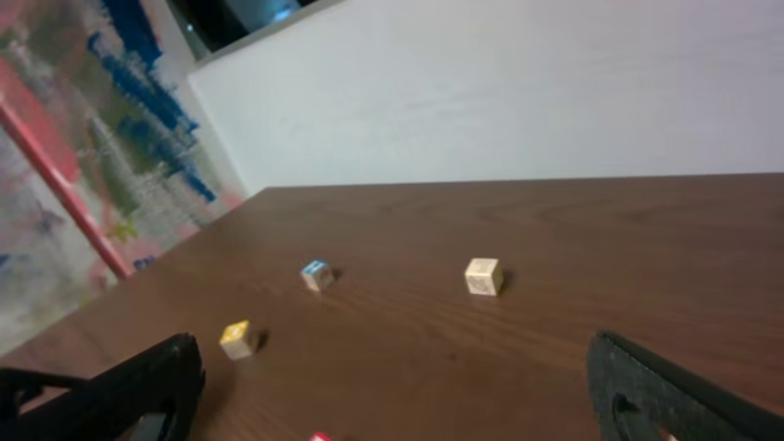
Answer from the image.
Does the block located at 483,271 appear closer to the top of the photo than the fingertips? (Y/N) Y
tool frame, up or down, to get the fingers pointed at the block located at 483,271 down
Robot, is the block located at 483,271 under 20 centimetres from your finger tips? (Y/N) N
